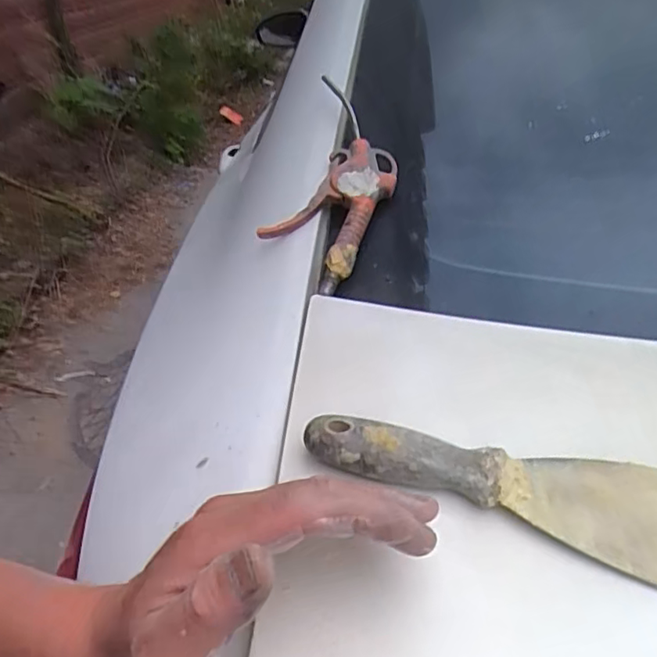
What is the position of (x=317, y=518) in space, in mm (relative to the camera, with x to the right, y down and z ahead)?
(-4, 72, 222)

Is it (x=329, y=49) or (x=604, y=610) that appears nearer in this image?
(x=604, y=610)

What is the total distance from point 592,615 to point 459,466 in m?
0.087

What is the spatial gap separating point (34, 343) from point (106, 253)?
64.8 cm

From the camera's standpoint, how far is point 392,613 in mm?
260

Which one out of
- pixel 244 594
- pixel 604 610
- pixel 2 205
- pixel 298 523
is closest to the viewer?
pixel 244 594

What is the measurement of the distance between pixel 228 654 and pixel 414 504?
0.106 metres

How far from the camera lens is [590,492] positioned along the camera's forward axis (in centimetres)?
30.0

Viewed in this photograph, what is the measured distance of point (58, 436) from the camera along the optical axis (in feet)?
5.866

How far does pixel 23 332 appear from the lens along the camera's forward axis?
215.1cm

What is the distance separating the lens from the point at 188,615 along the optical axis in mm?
201

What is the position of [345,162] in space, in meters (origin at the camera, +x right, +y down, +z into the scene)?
(0.015, -0.151, 0.531)

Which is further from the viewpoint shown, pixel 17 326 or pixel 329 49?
pixel 17 326

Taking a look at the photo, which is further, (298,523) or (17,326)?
(17,326)

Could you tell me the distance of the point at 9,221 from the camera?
258.7cm

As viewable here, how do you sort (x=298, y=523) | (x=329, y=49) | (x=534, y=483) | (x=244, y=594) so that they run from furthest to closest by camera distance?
(x=329, y=49)
(x=534, y=483)
(x=298, y=523)
(x=244, y=594)

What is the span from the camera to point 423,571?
0.273 meters

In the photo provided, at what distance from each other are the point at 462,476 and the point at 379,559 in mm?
61

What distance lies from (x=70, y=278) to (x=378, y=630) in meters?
2.462

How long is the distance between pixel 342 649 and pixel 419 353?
224mm

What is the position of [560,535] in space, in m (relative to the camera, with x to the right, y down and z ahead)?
(0.113, 0.100, 0.283)

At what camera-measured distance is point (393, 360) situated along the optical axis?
43.5 cm

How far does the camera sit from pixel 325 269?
473mm
